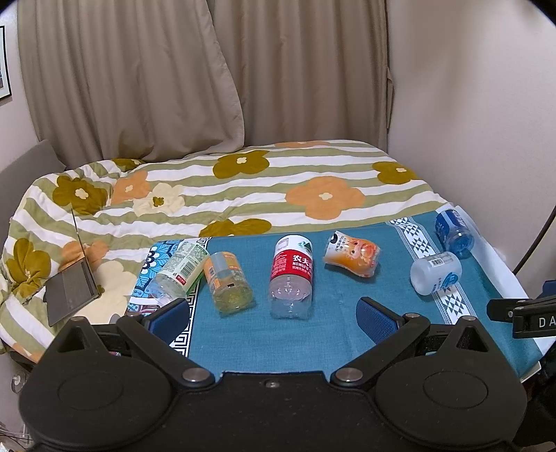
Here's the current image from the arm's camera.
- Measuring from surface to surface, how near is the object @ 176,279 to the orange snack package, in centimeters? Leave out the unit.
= 18.8
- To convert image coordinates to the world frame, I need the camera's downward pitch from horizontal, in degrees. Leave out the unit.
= 38
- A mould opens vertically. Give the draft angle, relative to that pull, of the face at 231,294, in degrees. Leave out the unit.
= 5
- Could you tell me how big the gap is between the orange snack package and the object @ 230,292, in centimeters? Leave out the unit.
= 12.6
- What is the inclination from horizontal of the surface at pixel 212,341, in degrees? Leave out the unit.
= 0
